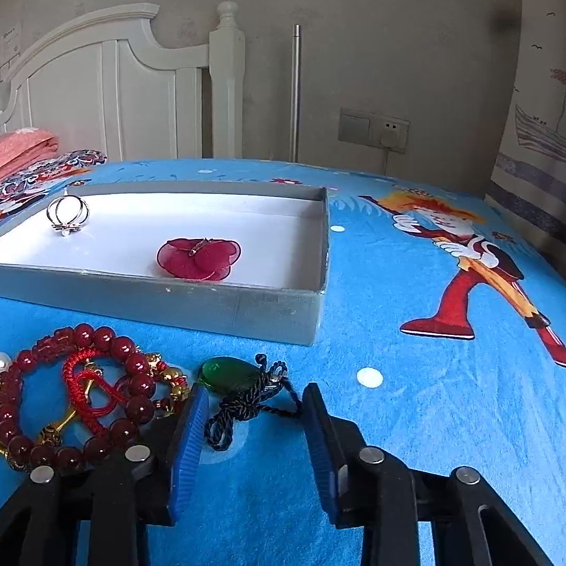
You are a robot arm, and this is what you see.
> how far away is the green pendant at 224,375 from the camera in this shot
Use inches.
That's 5.3 in.
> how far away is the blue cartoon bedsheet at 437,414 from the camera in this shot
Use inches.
That's 4.9 in.
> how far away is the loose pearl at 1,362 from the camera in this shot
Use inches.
That's 5.1 in.
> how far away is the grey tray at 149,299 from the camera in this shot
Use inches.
That's 6.2 in.
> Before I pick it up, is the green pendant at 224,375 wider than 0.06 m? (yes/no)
no
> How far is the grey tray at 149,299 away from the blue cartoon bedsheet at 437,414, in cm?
It's about 14.8 cm.
